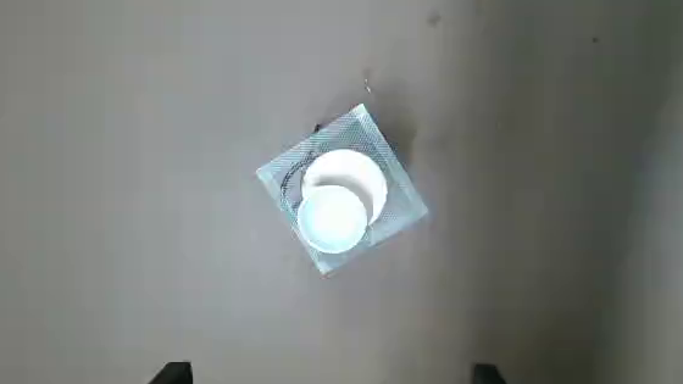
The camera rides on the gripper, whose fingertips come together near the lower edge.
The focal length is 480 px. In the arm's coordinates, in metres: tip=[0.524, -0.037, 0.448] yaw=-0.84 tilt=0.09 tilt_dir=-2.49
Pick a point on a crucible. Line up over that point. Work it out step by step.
Crucible: at (338, 199)
Where the gripper would land: (359, 203)
Gap right in the picture ≈ -0.019 m
Gap up in the picture ≈ 0.004 m
Picture right, in the arm's axes = (cos(yaw), sin(yaw)) = (cos(-0.84), sin(-0.84)) = (0.667, -0.745)
Picture up, in the arm's axes = (-sin(yaw), cos(yaw)) = (0.745, 0.667)
Move = gap right * picture right + gap up * picture up = -0.019 * (0.667, -0.745) + 0.004 * (0.745, 0.667) = (-0.010, 0.017) m
Goal = tip + move = (0.524, -0.037) + (-0.010, 0.017) = (0.514, -0.020) m
Length of the move = sqrt((-0.010)^2 + 0.017^2) = 0.01972 m
Lined up before moving (within 0.02 m)? 0.01972 < 0.02, so yes
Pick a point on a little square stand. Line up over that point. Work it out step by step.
Little square stand: at (398, 211)
Where the gripper would land: (359, 203)
Gap right in the picture ≈ 0.038 m
Gap up in the picture ≈ -0.013 m
Picture right, in the arm's axes = (cos(yaw), sin(yaw)) = (cos(-0.84), sin(-0.84)) = (0.667, -0.745)
Picture up, in the arm's axes = (-sin(yaw), cos(yaw)) = (0.745, 0.667)
Move = gap right * picture right + gap up * picture up = 0.038 * (0.667, -0.745) + (-0.013) * (0.745, 0.667) = (0.016, -0.037) m
Goal = tip + move = (0.524, -0.037) + (0.016, -0.037) = (0.540, -0.074) m
Length of the move = sqrt(0.016^2 + (-0.037)^2) = 0.040 m
Lined up before moving (within 0.02 m)? 0.040 >= 0.02, so no
